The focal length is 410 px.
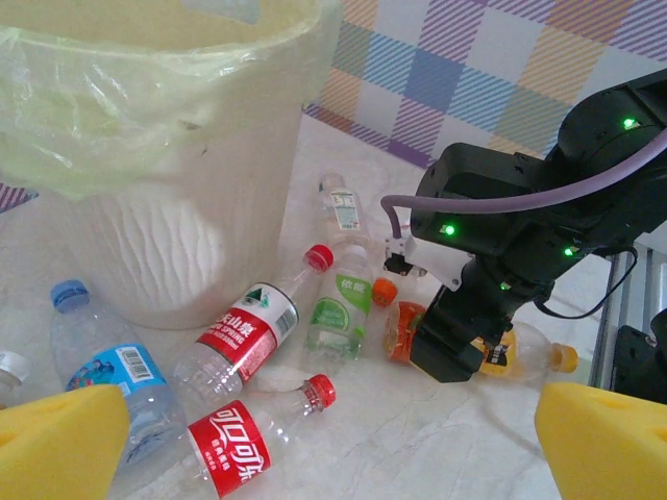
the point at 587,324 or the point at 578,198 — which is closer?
the point at 578,198

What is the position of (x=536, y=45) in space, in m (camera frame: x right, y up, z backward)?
(0.309, 0.306, -0.600)

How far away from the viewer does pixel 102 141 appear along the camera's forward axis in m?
0.245

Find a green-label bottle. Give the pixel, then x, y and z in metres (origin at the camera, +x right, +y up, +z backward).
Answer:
(336, 313), at (0.009, -0.063, -0.416)

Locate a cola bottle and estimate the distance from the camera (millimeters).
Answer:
(235, 448), 311 millimeters

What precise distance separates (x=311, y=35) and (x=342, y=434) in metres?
0.344

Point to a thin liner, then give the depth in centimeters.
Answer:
[94, 115], 23.3 centimeters

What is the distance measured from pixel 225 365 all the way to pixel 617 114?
338mm

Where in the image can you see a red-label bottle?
(245, 333)

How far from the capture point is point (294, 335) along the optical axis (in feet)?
1.496

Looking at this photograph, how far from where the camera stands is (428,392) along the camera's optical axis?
1.422 feet

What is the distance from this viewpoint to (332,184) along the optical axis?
23.04 inches

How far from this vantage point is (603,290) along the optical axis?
58.4 cm

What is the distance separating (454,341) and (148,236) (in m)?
0.265

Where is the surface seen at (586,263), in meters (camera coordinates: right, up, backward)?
(0.396, -0.018, -0.620)

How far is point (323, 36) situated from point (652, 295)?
600mm

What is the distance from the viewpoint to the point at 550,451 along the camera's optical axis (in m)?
0.089

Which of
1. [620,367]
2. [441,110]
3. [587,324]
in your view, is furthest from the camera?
[441,110]

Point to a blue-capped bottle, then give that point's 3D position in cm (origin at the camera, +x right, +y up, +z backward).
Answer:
[104, 365], at (-18.2, -9.3, -33.2)

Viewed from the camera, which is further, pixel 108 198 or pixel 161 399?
pixel 161 399

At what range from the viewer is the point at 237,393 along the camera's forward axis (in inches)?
14.55

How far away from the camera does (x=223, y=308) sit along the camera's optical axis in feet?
1.444
